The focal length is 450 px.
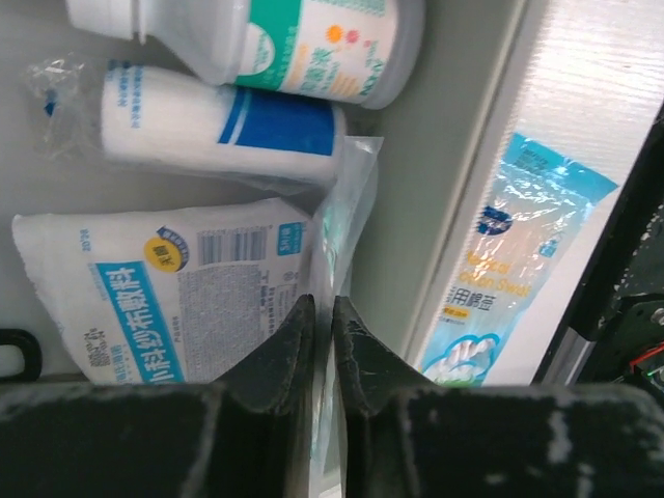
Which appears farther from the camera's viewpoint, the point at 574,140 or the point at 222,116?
the point at 574,140

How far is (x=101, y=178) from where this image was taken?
6.60 inches

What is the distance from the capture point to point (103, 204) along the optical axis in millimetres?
172

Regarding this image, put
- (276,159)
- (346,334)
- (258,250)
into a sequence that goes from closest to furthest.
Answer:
(346,334) → (276,159) → (258,250)

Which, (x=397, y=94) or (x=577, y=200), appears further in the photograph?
(x=577, y=200)

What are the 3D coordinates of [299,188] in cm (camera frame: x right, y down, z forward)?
(-1.3, -2.4, 17.8)

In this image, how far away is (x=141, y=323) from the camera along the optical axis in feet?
0.612

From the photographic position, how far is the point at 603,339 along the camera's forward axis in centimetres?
35.7

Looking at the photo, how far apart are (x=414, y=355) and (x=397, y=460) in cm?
13.6

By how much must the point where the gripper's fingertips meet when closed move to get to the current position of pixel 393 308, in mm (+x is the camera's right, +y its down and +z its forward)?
(26, 4, 18)

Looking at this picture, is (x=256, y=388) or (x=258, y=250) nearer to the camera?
(x=256, y=388)

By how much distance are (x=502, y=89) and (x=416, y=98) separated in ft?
0.111

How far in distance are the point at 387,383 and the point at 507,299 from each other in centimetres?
22.3

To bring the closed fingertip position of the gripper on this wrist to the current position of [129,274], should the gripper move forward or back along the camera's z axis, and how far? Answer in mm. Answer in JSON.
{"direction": "forward", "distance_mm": 24}

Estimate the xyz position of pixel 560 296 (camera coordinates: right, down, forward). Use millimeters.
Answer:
(162, 33, 315)

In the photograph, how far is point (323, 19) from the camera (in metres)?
0.128

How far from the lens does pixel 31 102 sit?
0.150 metres

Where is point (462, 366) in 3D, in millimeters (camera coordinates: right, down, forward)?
(86, 78, 295)

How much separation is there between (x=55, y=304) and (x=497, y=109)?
0.557 ft

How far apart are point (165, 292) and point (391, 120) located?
4.42 inches

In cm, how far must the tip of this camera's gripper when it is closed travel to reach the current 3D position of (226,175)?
5.8

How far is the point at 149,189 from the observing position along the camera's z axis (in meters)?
0.173

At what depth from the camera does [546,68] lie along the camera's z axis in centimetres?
22.2

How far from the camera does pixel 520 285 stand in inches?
10.85

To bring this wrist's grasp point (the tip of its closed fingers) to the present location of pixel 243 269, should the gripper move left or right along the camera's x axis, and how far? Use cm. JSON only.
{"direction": "left", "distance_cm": 3.5}

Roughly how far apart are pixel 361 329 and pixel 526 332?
254 mm

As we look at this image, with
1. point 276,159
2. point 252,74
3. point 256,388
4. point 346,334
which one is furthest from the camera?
point 276,159
